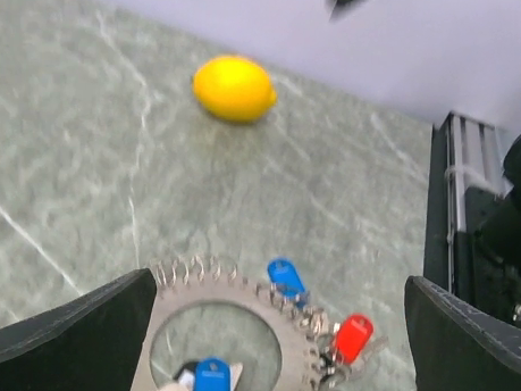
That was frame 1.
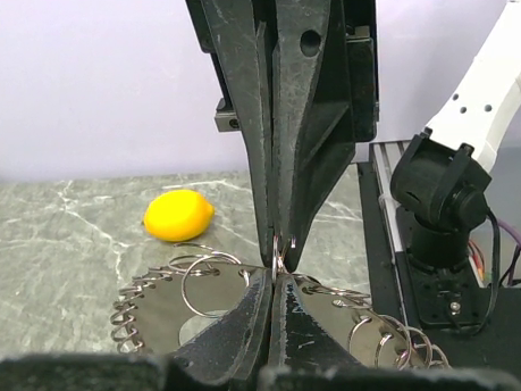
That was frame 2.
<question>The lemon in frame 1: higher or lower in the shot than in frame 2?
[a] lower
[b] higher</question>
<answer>b</answer>
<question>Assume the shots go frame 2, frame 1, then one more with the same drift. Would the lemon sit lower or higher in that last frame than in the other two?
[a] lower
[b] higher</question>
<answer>b</answer>
